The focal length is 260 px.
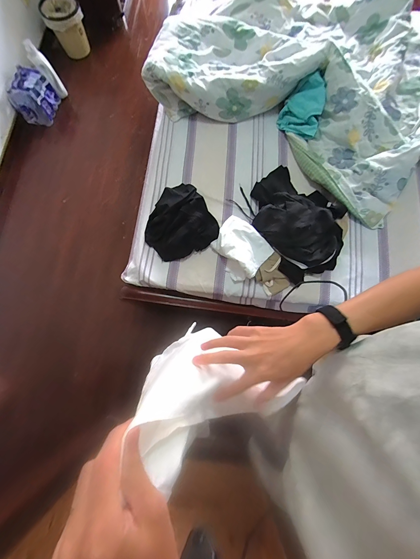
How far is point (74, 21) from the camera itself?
5.644ft

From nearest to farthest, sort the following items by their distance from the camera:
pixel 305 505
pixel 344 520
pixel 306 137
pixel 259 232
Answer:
pixel 344 520 → pixel 305 505 → pixel 259 232 → pixel 306 137

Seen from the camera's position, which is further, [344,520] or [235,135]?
[235,135]

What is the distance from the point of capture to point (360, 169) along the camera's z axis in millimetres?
1146

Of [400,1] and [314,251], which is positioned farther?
[400,1]

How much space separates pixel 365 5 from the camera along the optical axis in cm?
136.6

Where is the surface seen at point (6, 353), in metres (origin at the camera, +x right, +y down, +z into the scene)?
(-1.174, 0.426, 1.498)

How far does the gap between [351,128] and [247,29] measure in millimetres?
711

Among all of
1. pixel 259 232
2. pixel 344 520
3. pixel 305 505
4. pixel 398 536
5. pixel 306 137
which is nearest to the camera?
pixel 398 536

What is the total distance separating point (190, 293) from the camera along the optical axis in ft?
3.76

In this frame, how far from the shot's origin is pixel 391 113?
1.19m

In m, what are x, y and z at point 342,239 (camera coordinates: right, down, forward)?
(0.590, -0.180, 1.161)

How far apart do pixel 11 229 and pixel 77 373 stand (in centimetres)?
100.0

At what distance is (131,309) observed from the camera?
69.89 inches

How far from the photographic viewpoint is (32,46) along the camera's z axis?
1569 millimetres

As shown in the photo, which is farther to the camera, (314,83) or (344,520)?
(314,83)

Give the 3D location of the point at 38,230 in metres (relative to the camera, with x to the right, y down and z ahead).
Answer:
(-1.168, -0.331, 1.768)

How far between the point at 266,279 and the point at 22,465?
65.49 inches

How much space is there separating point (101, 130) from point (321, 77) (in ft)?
4.94

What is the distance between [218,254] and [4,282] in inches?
51.47

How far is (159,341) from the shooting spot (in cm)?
181.5

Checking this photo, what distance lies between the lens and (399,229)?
1.15m

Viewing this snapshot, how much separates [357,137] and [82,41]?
1.94 metres
